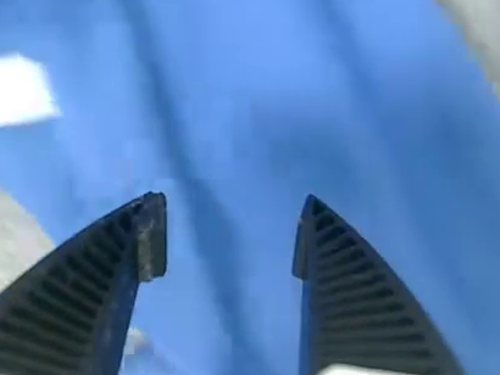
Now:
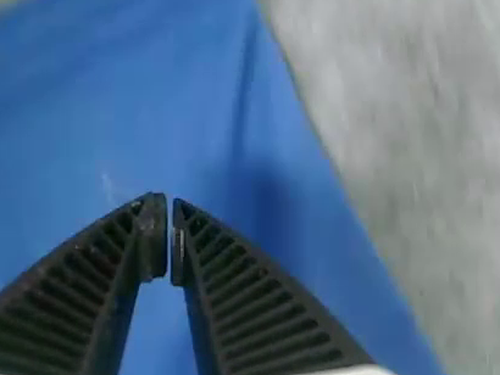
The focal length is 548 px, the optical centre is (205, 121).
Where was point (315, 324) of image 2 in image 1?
on the gripper
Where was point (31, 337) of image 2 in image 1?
on the gripper
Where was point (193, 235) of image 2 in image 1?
on the gripper
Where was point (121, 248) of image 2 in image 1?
on the gripper
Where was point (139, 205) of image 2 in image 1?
on the gripper
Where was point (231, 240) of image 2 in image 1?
on the gripper
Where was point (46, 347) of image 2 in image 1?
on the gripper
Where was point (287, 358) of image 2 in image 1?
on the gripper
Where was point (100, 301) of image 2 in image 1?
on the gripper
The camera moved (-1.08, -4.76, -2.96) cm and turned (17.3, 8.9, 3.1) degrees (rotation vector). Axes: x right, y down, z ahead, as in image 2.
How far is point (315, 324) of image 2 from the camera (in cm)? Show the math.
Same point in image 1: it moves with the camera, so can't triangulate
Depth by eye ≈ 9.0 cm
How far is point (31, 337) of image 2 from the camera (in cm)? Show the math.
Same point in image 1: it moves with the camera, so can't triangulate
Depth by eye ≈ 8.6 cm
